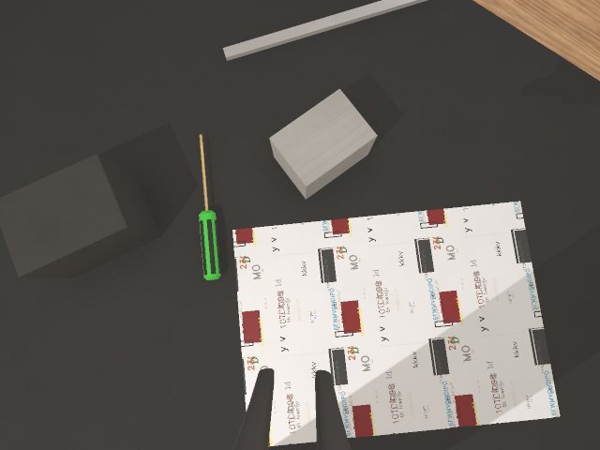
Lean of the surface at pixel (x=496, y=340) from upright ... 90°
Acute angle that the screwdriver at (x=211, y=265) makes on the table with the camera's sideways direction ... 83°
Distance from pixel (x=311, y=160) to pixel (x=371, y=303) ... 15.3cm
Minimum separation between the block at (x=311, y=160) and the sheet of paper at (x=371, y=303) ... 2.4cm
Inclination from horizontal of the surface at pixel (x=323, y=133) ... 0°
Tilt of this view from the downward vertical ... 8°
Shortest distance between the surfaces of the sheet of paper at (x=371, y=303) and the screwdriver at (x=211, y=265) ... 1.5cm
